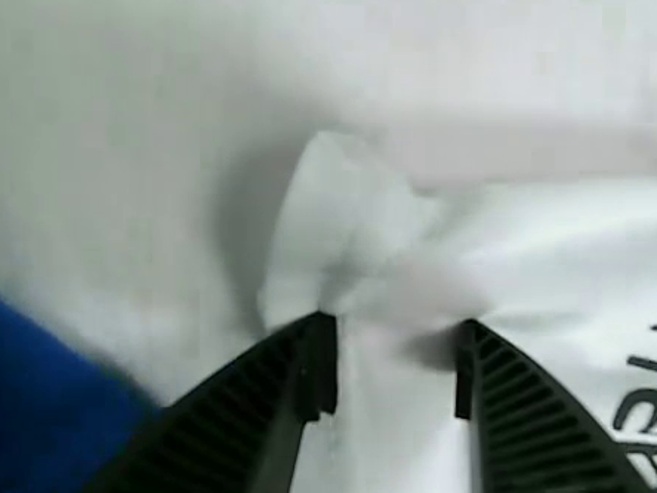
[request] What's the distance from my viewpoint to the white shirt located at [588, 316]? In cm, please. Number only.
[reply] 14.3
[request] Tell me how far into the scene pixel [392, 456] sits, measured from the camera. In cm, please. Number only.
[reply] 14.7
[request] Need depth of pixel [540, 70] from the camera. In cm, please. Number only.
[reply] 13.6
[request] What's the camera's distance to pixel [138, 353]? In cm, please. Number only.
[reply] 15.4
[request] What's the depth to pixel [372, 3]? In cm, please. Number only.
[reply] 13.3
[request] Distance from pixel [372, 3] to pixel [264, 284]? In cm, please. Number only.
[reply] 6.2
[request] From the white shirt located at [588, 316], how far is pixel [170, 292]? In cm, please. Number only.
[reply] 9.1
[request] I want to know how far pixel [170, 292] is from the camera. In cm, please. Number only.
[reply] 14.9
